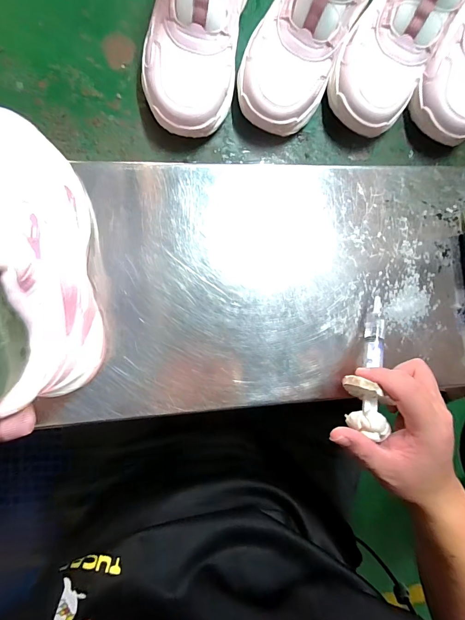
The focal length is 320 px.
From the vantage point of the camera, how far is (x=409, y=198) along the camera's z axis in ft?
1.118

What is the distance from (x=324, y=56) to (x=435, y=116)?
0.140 m

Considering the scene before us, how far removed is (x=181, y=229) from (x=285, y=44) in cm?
19.8

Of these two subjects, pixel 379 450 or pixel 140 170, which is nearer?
pixel 379 450

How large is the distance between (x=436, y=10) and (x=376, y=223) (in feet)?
0.617

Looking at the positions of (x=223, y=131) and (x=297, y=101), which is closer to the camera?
(x=297, y=101)

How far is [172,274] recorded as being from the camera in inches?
11.95

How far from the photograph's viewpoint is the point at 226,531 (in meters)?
0.283

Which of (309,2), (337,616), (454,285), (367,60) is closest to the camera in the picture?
(337,616)

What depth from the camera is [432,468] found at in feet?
0.819

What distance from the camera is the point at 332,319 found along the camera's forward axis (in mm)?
325

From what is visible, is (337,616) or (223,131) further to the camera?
(223,131)

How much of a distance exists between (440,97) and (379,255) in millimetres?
178

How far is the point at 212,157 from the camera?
13.47 inches

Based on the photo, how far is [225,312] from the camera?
0.312 meters

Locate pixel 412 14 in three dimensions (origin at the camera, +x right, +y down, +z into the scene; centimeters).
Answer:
(16.5, -27.1, 29.6)

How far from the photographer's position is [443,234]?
34.5 cm

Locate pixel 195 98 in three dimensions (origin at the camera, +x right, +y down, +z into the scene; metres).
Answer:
(-0.034, -0.195, 0.297)

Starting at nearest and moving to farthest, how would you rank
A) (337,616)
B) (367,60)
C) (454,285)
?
(337,616), (367,60), (454,285)

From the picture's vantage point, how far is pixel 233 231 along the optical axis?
0.315 m

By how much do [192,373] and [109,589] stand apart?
0.171m

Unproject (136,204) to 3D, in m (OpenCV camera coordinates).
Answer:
(-0.089, -0.098, 0.300)

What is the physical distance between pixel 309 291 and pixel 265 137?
0.178 meters
